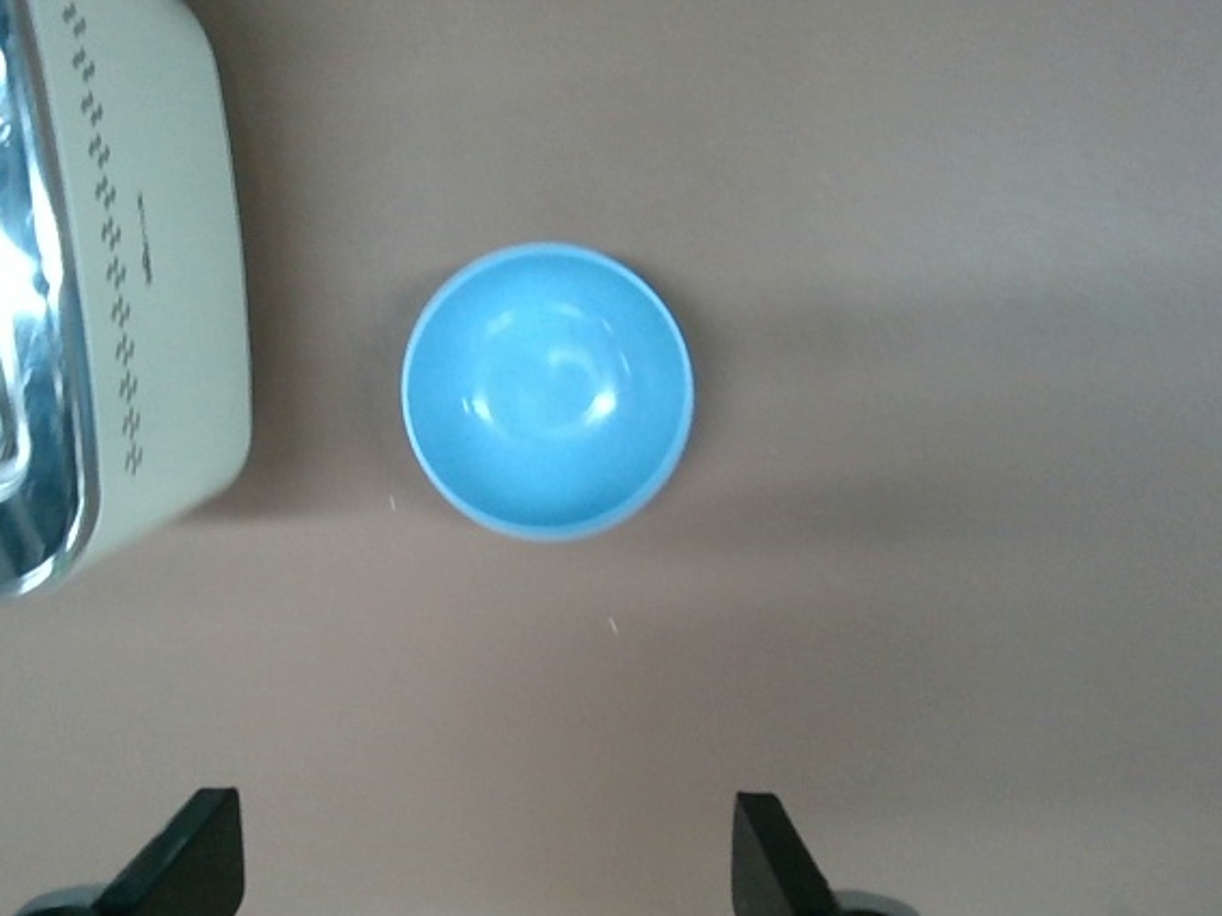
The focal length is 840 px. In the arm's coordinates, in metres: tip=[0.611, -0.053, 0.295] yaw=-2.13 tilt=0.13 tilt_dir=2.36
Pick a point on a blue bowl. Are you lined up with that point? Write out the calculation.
Blue bowl: at (548, 389)
Where the gripper would land: (536, 522)
Gap right in the image ≈ 0.007 m
Gap up in the image ≈ 0.073 m
Image right, in the arm's axes = (cos(yaw), sin(yaw)) = (cos(-2.13), sin(-2.13)) = (-0.531, -0.848)
Image up, in the arm's axes = (-sin(yaw), cos(yaw)) = (0.848, -0.531)
Move = gap right × image right + gap up × image up = 0.007 × (-0.531, -0.848) + 0.073 × (0.848, -0.531) = (0.058, -0.045) m
New position = tip + move = (0.611, -0.053) + (0.058, -0.045) = (0.669, -0.098) m
Distance to move = √(0.058² + (-0.045)²) = 0.073 m
Lined up (within 0.02 m)? 0.073 ≥ 0.02, so no
